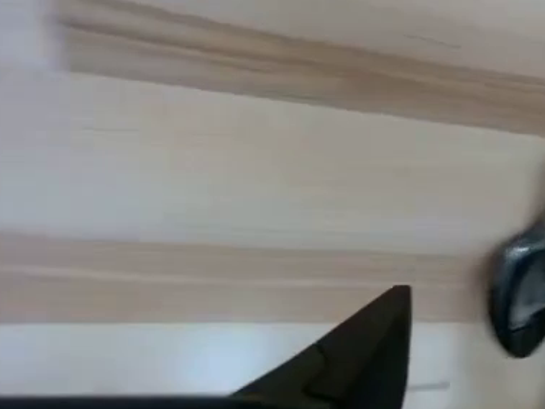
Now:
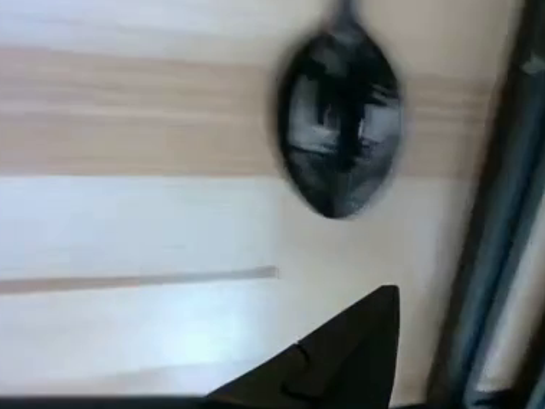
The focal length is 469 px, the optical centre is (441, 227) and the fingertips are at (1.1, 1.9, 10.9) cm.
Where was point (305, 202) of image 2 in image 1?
[496, 343]
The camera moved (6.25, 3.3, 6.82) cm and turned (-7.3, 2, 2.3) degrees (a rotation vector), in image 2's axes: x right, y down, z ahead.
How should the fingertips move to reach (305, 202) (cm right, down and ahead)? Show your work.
In image 1: (496, 343)
Lens distortion: small
With the camera's turn undone = (496, 343) rotated by (7.3, -2, -2.3) degrees = (482, 279)
Disparity in x = 482 − 305 = 177 px
Pixels from centre = 482 − 441 = 41 px
Depth = (focal length × move right − pixels from centre × move ahead) ÷ disparity = (469 × 6.25 − 41 × 6.82) ÷ 177 = (2931.25 − 279.62) ÷ 177 = 2651.63 ÷ 177 = 15.0 cm
Right of the camera = (x − centre x) × depth ÷ focal length = (305 − 441) × 15.0 ÷ 469 = -4.3 cm
Down from the camera = (y − centre y) × depth ÷ focal length = (202 − 227) × 15.0 ÷ 469 = -0.8 cm
Offset = (right, down, depth) − fingertips = (-4.3, -0.8, 15.0) − (1.1, 1.9, 10.9) = (-5.4, -2.7, 4.1) cm
Between the fingers? no
